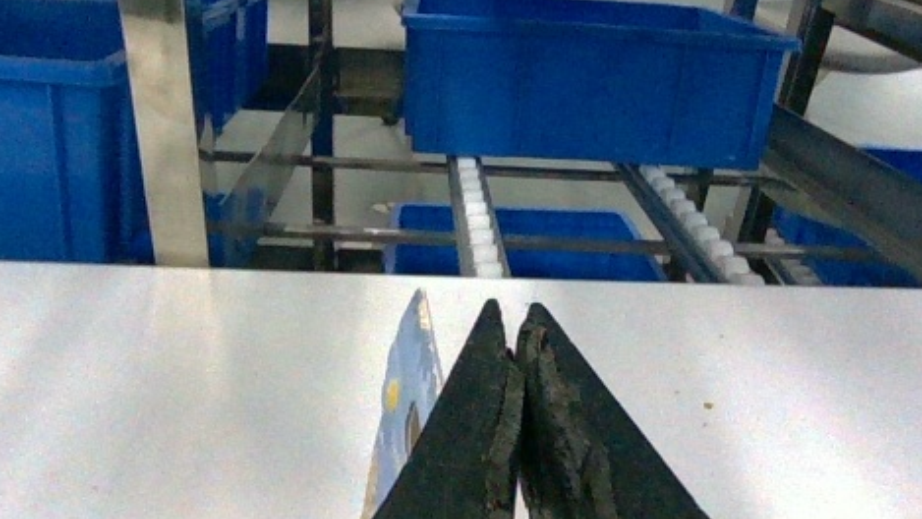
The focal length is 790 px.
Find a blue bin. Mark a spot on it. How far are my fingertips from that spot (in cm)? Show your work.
Where the fingertips would meet: at (517, 323), depth ~ 10.1 cm
Blue bin: at (512, 75), depth ~ 92.7 cm
Forward = object depth - fingertip depth = 92.7 - 10.1 = 82.6 cm
Right of the fingertips ~ 6.7 cm
Down from the fingertips ~ -10.5 cm
Straight-line distance = sqrt(forward**2 + right**2 + down**2) = sqrt(82.6**2 + 6.7**2 + (-10.5)**2) = 83.5 cm
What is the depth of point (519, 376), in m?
0.084
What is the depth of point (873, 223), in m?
0.845
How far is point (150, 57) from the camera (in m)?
0.467
